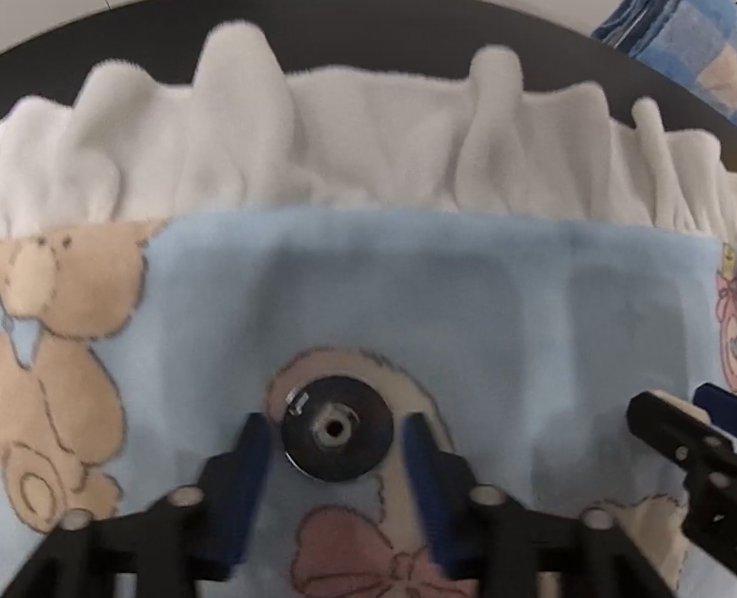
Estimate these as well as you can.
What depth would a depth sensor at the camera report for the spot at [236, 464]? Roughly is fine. 88 mm
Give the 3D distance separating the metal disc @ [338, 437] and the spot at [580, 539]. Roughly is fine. 79 mm
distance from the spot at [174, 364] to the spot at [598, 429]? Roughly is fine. 169 mm
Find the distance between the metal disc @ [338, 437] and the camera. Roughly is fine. 117 mm
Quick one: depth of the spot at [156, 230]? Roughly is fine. 119 mm
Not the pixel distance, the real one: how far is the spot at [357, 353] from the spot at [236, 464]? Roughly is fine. 55 mm
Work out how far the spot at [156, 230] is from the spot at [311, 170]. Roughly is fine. 61 mm
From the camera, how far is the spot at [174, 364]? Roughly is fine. 114 mm
